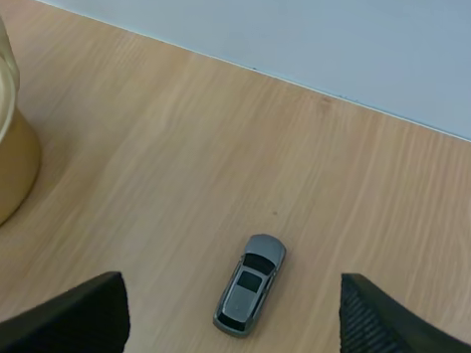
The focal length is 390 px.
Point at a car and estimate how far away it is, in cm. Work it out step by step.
Location: (245, 294)
Edge pixels: (227, 333), (273, 237)
Size in the image = √((273 - 227)² + (333 - 237)²) = 106 px
Real size ≈ 6.6 cm
Depth = focal length · real size / size in the image = 390 · 6.6 / 106 = 24.3 cm
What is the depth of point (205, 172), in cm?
30.0
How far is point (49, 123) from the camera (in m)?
0.32
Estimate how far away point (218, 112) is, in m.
0.33
